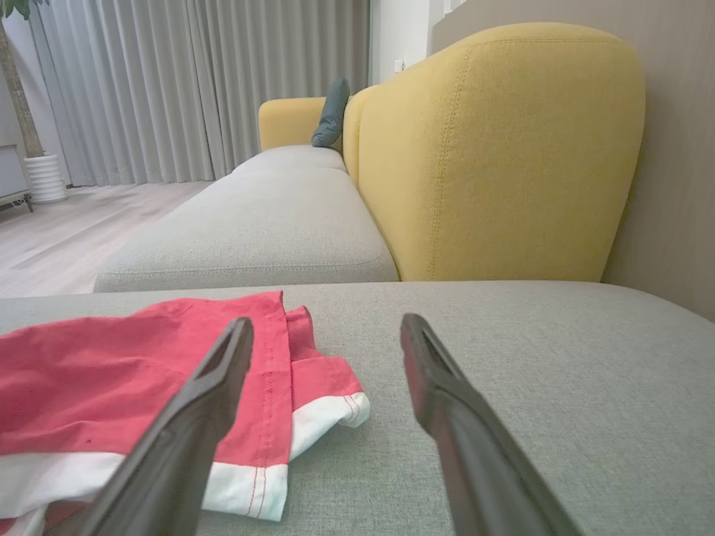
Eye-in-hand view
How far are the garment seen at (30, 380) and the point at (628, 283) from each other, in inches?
29.2
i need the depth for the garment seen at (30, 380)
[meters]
0.201
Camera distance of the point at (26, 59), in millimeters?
2969
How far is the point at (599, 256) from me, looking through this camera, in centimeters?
61.2
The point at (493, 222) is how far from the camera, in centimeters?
56.7
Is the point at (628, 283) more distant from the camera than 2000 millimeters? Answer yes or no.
no
